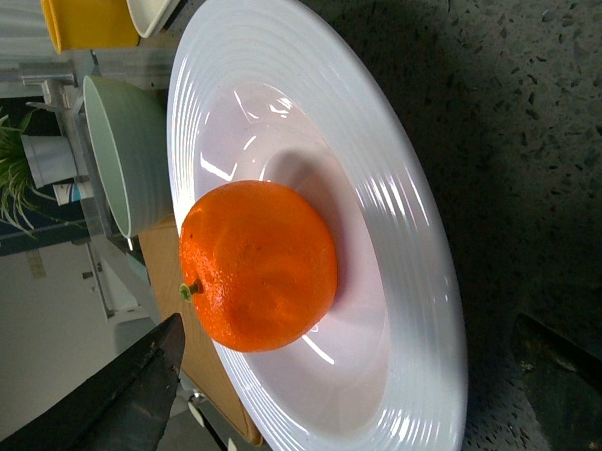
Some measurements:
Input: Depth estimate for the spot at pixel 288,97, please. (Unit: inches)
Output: 5 inches
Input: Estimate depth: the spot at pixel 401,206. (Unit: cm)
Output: 9 centimetres
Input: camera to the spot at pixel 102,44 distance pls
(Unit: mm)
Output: 351 millimetres
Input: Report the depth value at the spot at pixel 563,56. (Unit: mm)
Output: 86 millimetres
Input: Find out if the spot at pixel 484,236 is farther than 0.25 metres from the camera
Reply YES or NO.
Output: NO
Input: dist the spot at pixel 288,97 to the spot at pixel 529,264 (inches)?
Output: 3 inches
